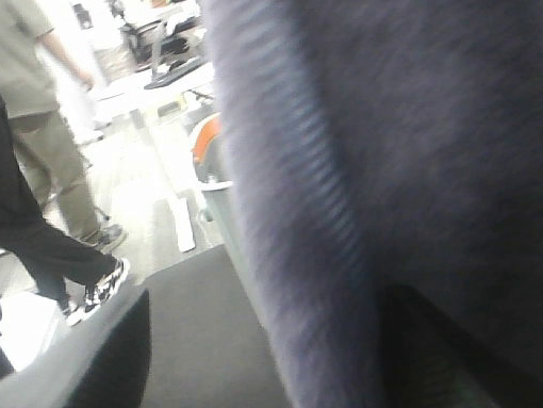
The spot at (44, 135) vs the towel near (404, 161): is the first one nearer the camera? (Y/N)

N.

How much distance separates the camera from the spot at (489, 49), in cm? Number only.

10.5

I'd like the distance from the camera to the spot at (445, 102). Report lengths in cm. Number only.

10.8

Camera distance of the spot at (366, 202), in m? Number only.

0.113

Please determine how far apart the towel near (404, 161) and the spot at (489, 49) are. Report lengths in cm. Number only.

2.7

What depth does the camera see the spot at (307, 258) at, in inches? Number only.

4.1

